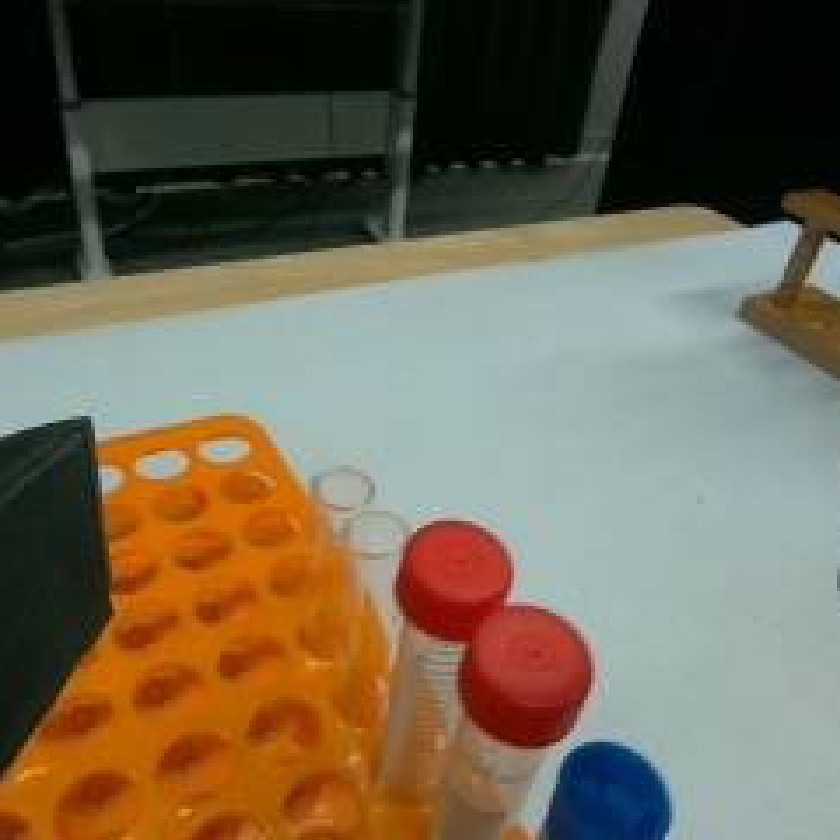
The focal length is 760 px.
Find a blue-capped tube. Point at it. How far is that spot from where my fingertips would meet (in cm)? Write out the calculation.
Where the fingertips would meet: at (467, 471), depth ≈ 11.4 cm
Blue-capped tube: at (607, 799), depth ≈ 11.2 cm
Forward = object depth − fingertip depth = 11.2 − 11.4 = -0.2 cm
Right of the fingertips ≈ 2.1 cm
Down from the fingertips ≈ 4.9 cm
Total distance = √(forward² + right² + down²) = √((-0.2)² + 2.1² + 4.9²) = 5.3 cm
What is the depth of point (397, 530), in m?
0.167
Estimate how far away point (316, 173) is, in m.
2.333
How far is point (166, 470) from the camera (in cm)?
33.1
